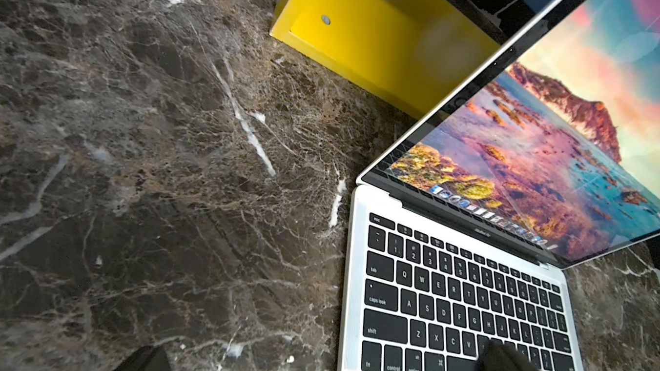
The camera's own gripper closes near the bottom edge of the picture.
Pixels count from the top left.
Input: Is it an upward or downward move in the gripper's image to point at the laptop lid?
1: up
2: down
Output: 1
Input: Please estimate how far the laptop lid lies ahead of the gripper tips along its pointing axis.
1: 24.3 centimetres
2: 7.9 centimetres
3: 13.9 centimetres
4: 42.6 centimetres
Output: 3
Input: Sideways distance, fingertips to the laptop lid?
1: 19.1 centimetres left
2: 19.1 centimetres right
Output: 2
